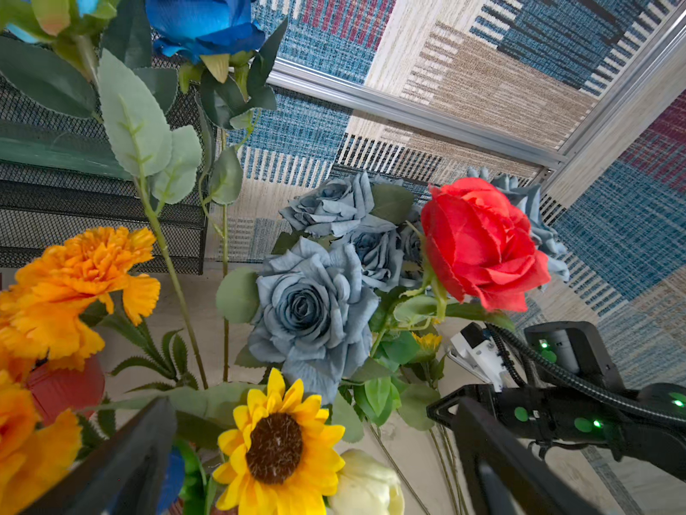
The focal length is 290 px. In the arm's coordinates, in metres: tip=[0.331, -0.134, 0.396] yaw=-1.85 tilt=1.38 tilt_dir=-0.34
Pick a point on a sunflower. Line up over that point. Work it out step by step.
Sunflower: pixel (281, 445)
Where the gripper would land: (268, 493)
Offset right in the picture ≈ 0.004 m
Offset up in the picture ≈ 0.019 m
Picture right, in the arm's axes = (cos(yaw), sin(yaw)) = (cos(-1.85), sin(-1.85)) = (-0.276, -0.961)
Picture up, in the arm's axes = (-sin(yaw), cos(yaw)) = (0.961, -0.276)
Move = offset right × picture right + offset up × picture up = 0.004 × (-0.276, -0.961) + 0.019 × (0.961, -0.276) = (0.017, -0.009) m
New position = tip + move = (0.331, -0.134) + (0.017, -0.009) = (0.348, -0.143) m
Length of the move = √(0.017² + (-0.009)²) = 0.019 m
Lined up already (within 0.02 m)? 0.019 < 0.02, so yes
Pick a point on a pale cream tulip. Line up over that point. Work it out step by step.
Pale cream tulip: pixel (365, 486)
Where the gripper would land: (268, 493)
Offset right in the picture ≈ 0.052 m
Offset up in the picture ≈ 0.006 m
Picture right, in the arm's axes = (cos(yaw), sin(yaw)) = (cos(-1.85), sin(-1.85)) = (-0.276, -0.961)
Picture up, in the arm's axes = (-sin(yaw), cos(yaw)) = (0.961, -0.276)
Move = offset right × picture right + offset up × picture up = 0.052 × (-0.276, -0.961) + 0.006 × (0.961, -0.276) = (-0.009, -0.052) m
New position = tip + move = (0.331, -0.134) + (-0.009, -0.052) = (0.322, -0.186) m
Length of the move = √((-0.009)² + (-0.052)²) = 0.053 m
Lined up already (within 0.02 m)? 0.053 ≥ 0.02, so no
